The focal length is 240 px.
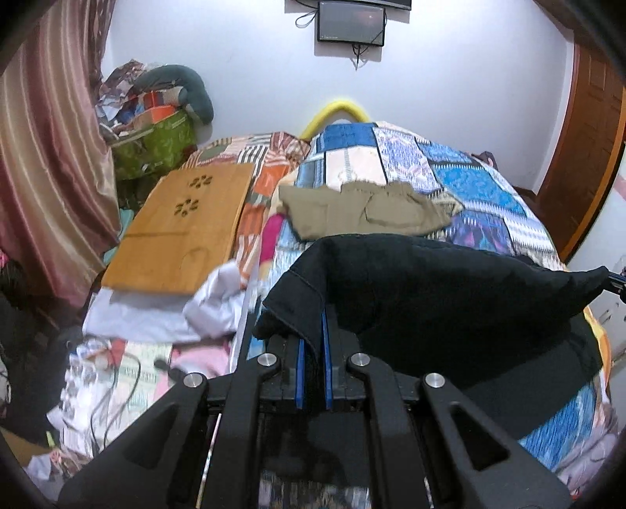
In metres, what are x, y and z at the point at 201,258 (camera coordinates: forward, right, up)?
(0.452, -0.229, -0.012)

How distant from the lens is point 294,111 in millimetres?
1365

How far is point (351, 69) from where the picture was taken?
1154mm

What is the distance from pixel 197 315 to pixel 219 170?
52.2cm

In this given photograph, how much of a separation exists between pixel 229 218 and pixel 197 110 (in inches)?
46.41

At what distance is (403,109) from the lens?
1.329m

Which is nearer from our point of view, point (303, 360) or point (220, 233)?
point (303, 360)

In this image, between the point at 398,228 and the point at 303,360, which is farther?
the point at 398,228

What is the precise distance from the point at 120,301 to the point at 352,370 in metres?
0.623

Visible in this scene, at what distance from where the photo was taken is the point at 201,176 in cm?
68.6

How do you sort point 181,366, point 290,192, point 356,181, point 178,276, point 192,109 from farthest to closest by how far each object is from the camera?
point 192,109
point 356,181
point 290,192
point 178,276
point 181,366

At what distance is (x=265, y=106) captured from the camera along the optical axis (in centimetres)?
132.8

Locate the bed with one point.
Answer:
(481, 183)

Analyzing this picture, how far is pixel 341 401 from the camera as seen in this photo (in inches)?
2.59

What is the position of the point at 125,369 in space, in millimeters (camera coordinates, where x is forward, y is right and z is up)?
(338, -392, -242)

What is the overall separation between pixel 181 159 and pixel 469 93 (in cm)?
199.8

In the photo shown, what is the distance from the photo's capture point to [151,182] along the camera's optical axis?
1.229m

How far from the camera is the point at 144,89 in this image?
37.10 inches
